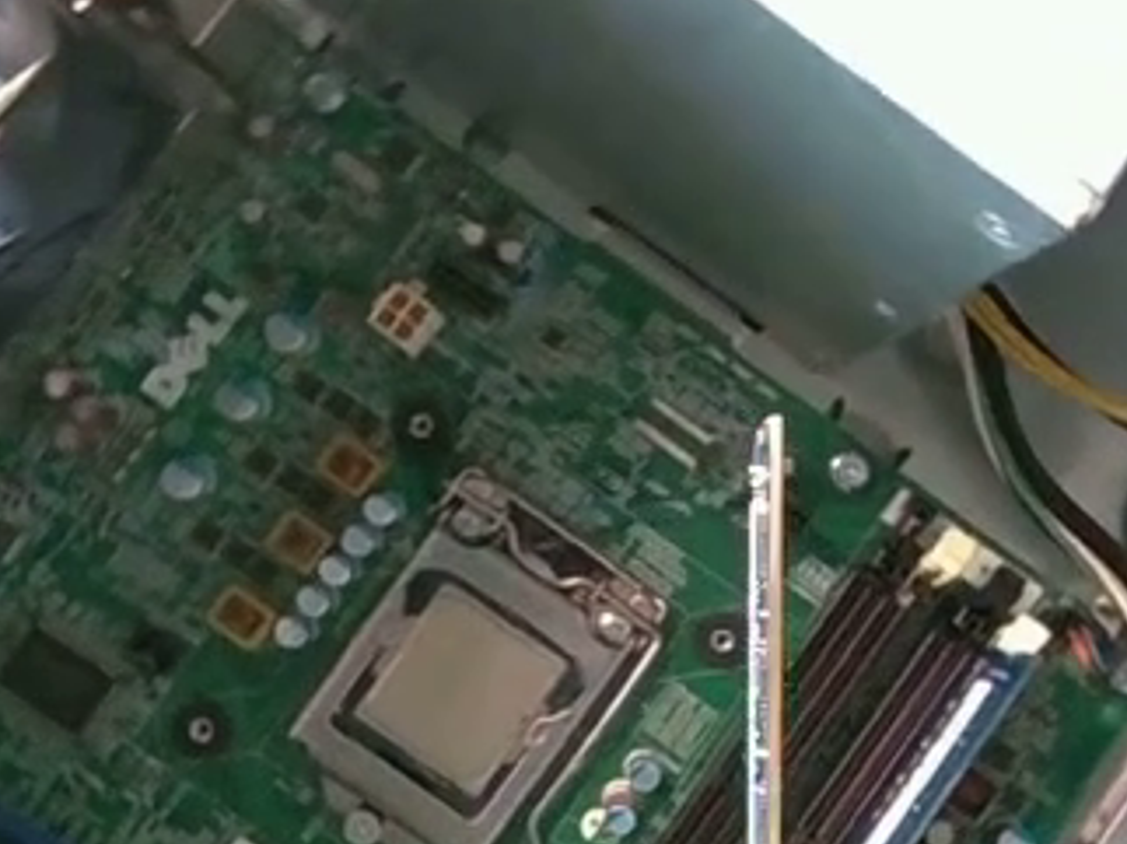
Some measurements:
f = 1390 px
Q: 30 millimetres of clearance, enough for the CPU socket? Write 1 for yes and 0 for no.
A: 0
Q: What's the camera's distance to the motherboard at 239,758 (mm)? Roughly is fine.
A: From the viewpoint of this photo, the motherboard at 239,758 is 278 millimetres away.
